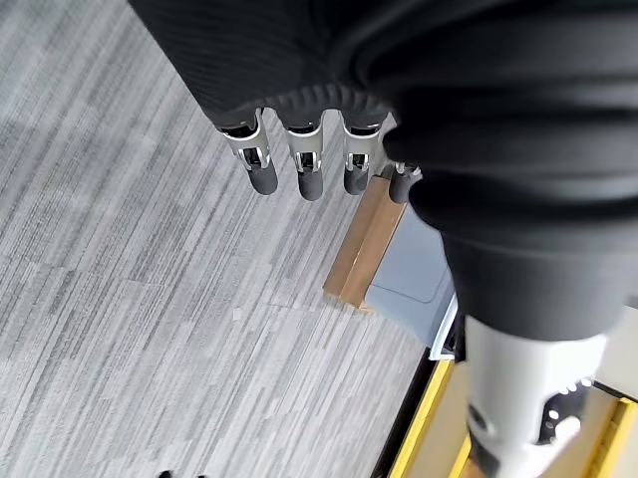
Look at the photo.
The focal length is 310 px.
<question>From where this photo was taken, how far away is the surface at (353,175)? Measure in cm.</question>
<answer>About 18.3 cm.</answer>
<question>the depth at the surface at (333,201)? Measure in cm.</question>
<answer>About 79.4 cm.</answer>
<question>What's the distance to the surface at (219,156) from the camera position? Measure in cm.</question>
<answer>About 56.5 cm.</answer>
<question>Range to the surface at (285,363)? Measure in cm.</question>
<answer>About 86.6 cm.</answer>
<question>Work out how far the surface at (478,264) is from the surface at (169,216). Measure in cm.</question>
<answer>About 57.3 cm.</answer>
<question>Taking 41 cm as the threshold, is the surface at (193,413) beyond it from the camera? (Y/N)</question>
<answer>Y.</answer>
